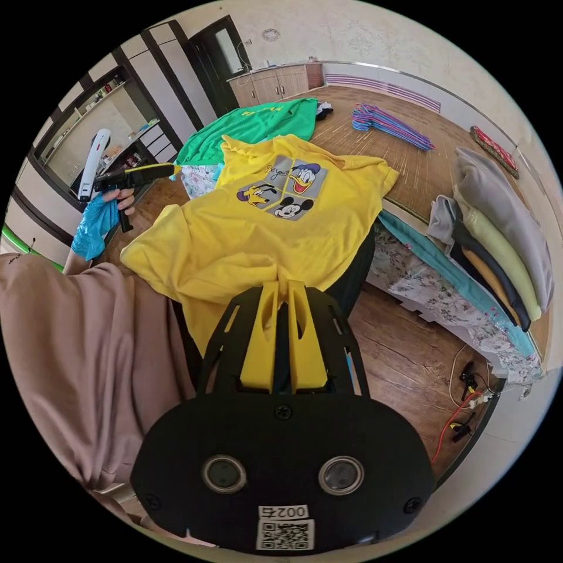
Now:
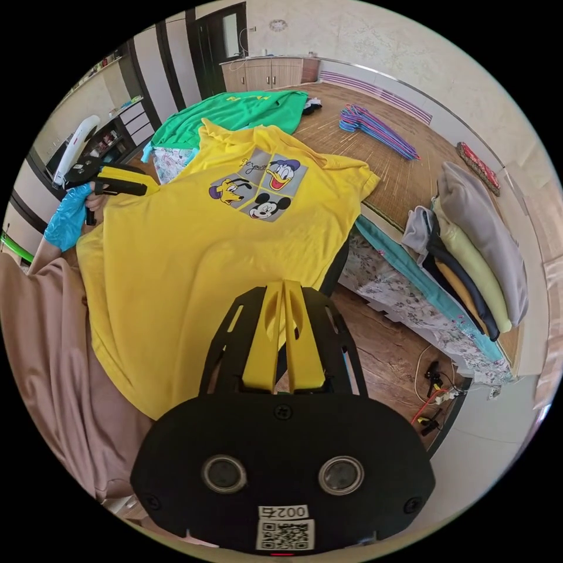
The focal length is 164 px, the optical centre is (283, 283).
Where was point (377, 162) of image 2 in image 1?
[395, 157]
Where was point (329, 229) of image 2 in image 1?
[350, 224]
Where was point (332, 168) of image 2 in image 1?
[351, 168]
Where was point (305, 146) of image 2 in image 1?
[323, 150]
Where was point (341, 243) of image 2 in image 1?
[362, 237]
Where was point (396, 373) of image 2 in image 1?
[430, 376]
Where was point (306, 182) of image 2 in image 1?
[327, 184]
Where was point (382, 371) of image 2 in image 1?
[416, 374]
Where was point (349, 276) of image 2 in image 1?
[380, 275]
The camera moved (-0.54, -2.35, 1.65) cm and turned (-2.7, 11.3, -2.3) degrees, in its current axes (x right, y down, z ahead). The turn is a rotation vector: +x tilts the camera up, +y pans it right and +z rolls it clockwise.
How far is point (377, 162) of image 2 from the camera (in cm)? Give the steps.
In image 1: (395, 157)
Lens distortion: too large to triangulate
Estimated depth: about 49.1 cm
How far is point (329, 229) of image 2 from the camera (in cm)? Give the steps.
In image 1: (350, 224)
Lens distortion: too large to triangulate
Estimated depth: about 31.9 cm
